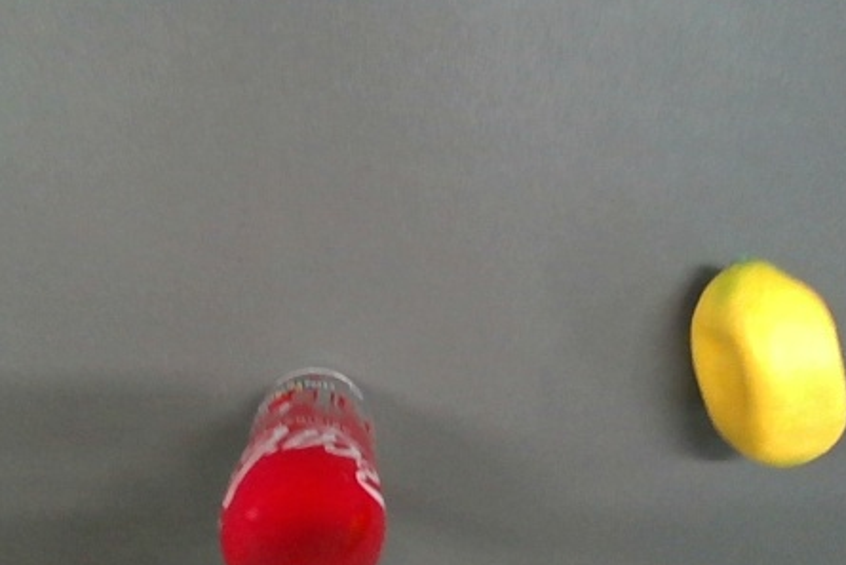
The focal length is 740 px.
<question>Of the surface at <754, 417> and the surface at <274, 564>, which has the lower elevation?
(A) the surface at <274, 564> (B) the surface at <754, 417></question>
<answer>(B)</answer>
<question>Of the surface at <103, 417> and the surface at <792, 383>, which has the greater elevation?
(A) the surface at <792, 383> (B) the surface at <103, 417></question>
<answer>(A)</answer>
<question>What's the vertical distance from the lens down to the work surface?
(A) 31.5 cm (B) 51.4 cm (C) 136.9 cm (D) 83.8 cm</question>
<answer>(A)</answer>
